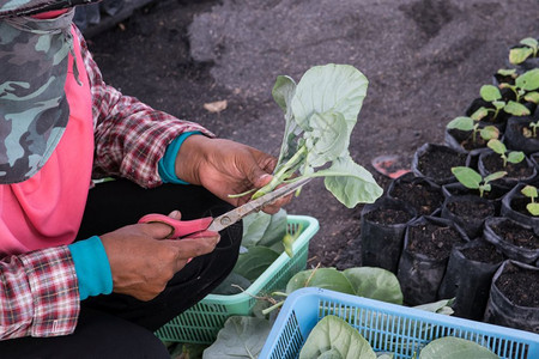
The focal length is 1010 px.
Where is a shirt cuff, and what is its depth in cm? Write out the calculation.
Location: (91, 267)
Endpoints: (85, 239), (98, 294)
Apparent size = √((98 − 85)² + (294 − 239)²) = 57 px
Actual size ≈ 6.3 cm
Distance = focal length × actual size ÷ apparent size = 1010 × 6.3 ÷ 57 = 111.6 cm
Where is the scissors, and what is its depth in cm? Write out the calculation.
Location: (222, 219)
Endpoints: (139, 221), (312, 178)
Apparent size = √((312 − 139)² + (221 − 178)²) = 178 px
Actual size ≈ 21.1 cm
Distance = focal length × actual size ÷ apparent size = 1010 × 21.1 ÷ 178 = 119.7 cm
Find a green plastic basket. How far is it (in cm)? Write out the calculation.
Location: (243, 302)
Endpoints: (163, 340), (318, 229)
Apparent size = √((318 − 163)² + (340 − 229)²) = 191 px
Actual size ≈ 27.7 cm
Distance = focal length × actual size ÷ apparent size = 1010 × 27.7 ÷ 191 = 146.5 cm
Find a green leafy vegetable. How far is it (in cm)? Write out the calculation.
Location: (322, 132)
Endpoints: (314, 67), (341, 202)
Apparent size = √((341 − 314)² + (202 − 67)²) = 138 px
Actual size ≈ 15.9 cm
Distance = focal length × actual size ÷ apparent size = 1010 × 15.9 ÷ 138 = 116.4 cm
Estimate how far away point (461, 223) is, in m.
1.63
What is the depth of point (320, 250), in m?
1.86
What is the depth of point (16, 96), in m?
1.10
